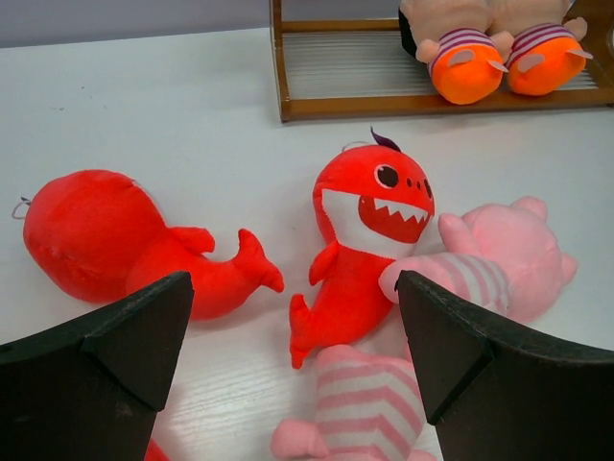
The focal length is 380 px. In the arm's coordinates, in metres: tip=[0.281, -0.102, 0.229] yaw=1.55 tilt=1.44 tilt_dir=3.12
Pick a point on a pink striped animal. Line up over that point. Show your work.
Pink striped animal: pixel (369, 415)
Spot straight below the gripper: (291, 381)
Error right in the picture ≈ 0.055 m
Error up in the picture ≈ -0.035 m
Picture right, in the arm's axes = (cos(yaw), sin(yaw)) = (cos(1.55), sin(1.55)) = (0.021, 1.000)
Picture up, in the arm's axes = (-sin(yaw), cos(yaw)) = (-1.000, 0.021)
Move = error right × picture right + error up × picture up = 0.055 × (0.021, 1.000) + (-0.035) × (-1.000, 0.021) = (0.036, 0.054) m
New position = tip + move = (0.281, -0.102) + (0.036, 0.054) = (0.317, -0.048) m
Length of the move = √(0.036² + 0.054²) = 0.065 m
Lined up to begin with (within 0.02 m)? 0.065 ≥ 0.02, so no
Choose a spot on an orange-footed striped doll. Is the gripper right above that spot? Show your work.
Orange-footed striped doll: pixel (444, 36)
Spot straight below the gripper: (291, 381)
Error right in the picture ≈ 0.177 m
Error up in the picture ≈ 0.383 m
Picture right, in the arm's axes = (cos(yaw), sin(yaw)) = (cos(1.55), sin(1.55)) = (0.021, 1.000)
Picture up, in the arm's axes = (-sin(yaw), cos(yaw)) = (-1.000, 0.021)
Move = error right × picture right + error up × picture up = 0.177 × (0.021, 1.000) + 0.383 × (-1.000, 0.021) = (-0.379, 0.185) m
New position = tip + move = (0.281, -0.102) + (-0.379, 0.185) = (-0.098, 0.083) m
Length of the move = √((-0.379)² + 0.185²) = 0.422 m
Lined up (within 0.02 m)? 0.422 ≥ 0.02, so no
